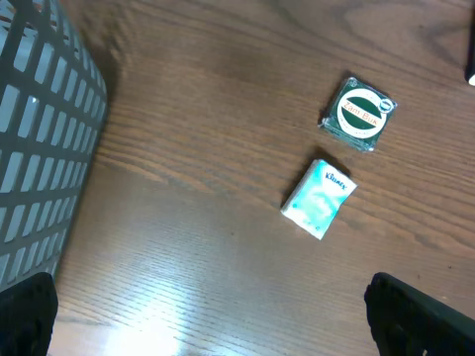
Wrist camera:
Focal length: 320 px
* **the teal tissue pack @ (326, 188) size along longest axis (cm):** 7.2
